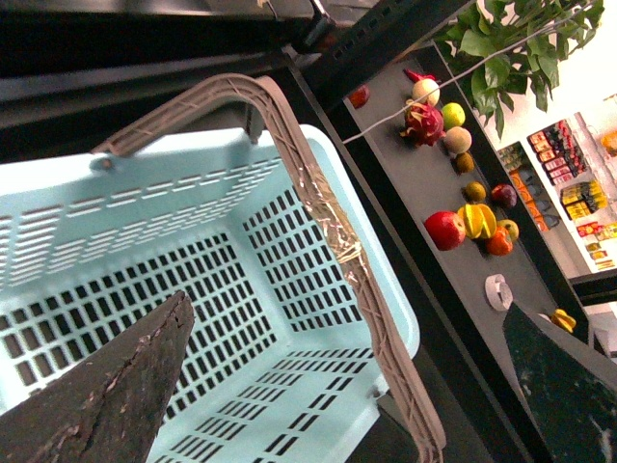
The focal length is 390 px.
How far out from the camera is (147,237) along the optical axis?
0.447 metres

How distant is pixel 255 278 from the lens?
0.554m

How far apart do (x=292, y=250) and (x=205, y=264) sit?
0.386 ft

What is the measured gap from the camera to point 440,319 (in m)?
0.758

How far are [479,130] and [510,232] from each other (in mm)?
365

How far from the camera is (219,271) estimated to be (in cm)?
52.3

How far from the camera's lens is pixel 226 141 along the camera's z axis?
1.075ft

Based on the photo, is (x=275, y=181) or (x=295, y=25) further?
(x=295, y=25)

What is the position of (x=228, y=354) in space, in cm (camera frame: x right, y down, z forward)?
(-10.3, 15.3, 49.8)

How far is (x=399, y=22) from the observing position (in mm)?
593

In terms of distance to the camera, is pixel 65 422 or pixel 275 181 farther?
pixel 275 181

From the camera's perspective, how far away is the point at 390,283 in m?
0.449

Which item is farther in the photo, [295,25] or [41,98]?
[295,25]

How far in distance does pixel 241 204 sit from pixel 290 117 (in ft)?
1.021

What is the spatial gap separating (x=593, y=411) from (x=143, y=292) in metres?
0.457

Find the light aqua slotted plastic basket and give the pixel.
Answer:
[192, 289]

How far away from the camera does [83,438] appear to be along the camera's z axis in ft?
0.208

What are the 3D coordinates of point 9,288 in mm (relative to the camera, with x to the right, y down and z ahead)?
(-278, 49, 354)
